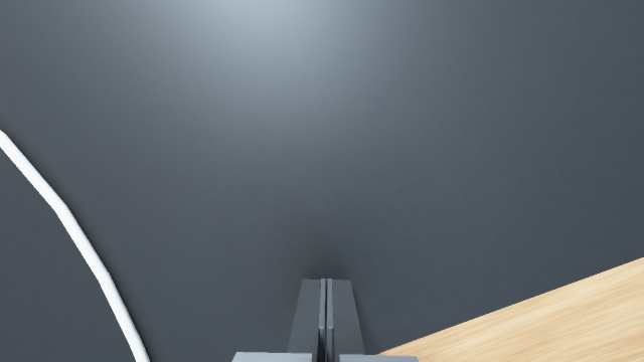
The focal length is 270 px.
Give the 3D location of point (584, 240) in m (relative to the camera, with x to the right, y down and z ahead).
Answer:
(0.098, 0.022, 0.103)

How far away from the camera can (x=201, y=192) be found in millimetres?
105

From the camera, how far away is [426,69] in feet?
0.33

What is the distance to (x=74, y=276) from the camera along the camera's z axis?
0.11 meters

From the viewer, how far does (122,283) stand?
0.11 metres

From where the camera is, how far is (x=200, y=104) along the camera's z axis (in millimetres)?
104

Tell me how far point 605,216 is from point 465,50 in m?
0.08

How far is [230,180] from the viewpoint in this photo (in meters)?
0.10

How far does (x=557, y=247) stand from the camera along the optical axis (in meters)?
0.10

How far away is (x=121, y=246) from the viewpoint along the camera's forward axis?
10.7cm

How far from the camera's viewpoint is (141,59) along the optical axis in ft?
0.34

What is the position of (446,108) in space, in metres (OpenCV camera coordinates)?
(0.046, -0.027, 0.102)

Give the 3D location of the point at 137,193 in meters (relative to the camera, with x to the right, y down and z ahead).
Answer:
(-0.071, 0.005, 0.106)
